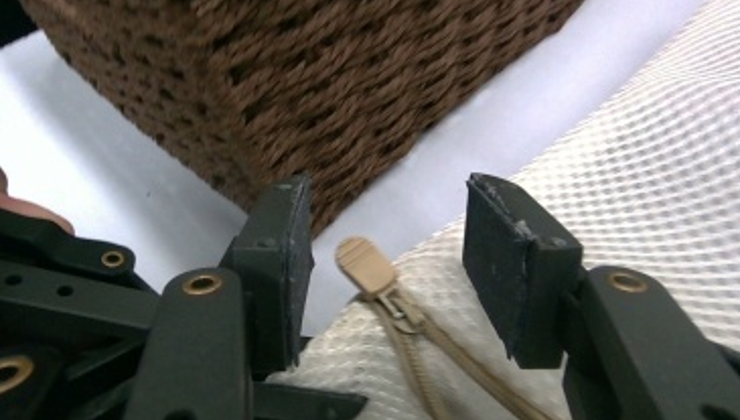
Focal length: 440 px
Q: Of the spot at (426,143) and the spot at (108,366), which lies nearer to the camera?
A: the spot at (108,366)
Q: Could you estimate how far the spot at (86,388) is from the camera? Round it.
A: 6 centimetres
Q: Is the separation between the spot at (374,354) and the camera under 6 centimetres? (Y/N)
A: N
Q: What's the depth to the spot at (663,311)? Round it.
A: 6 centimetres
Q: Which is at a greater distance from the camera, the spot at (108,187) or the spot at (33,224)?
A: the spot at (108,187)
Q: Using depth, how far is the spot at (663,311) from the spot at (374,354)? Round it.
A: 6 centimetres
